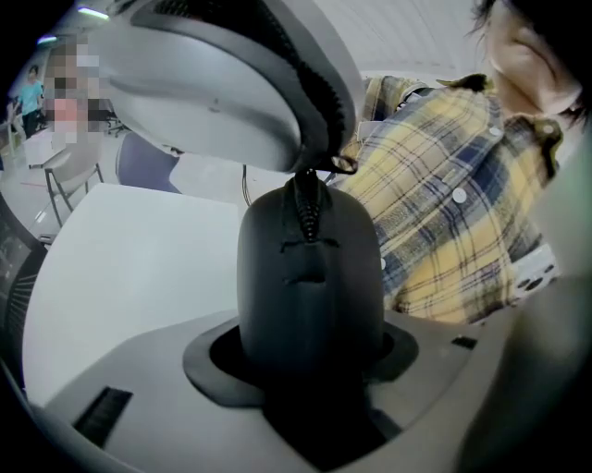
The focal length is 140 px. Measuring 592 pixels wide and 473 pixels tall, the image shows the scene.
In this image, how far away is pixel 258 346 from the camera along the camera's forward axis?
49 millimetres

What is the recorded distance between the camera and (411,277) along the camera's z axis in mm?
111

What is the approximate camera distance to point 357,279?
0.181 feet

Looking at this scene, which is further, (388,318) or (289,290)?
(388,318)

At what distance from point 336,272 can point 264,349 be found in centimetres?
4.5

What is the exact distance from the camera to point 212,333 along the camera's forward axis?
0.195 ft

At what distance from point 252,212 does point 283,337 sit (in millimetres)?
59

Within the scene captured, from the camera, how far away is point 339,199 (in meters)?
0.068

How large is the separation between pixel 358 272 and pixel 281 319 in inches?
1.46

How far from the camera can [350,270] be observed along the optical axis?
55mm

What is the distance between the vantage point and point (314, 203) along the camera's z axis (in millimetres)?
62

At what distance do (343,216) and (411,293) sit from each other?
12.3 centimetres

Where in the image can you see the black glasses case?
(310, 278)

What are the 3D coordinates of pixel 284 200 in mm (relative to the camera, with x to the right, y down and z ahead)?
(-7, -17, 66)

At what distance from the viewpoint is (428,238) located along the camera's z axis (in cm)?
10.3

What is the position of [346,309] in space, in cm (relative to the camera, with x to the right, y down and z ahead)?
(1.9, 3.0, 5.1)
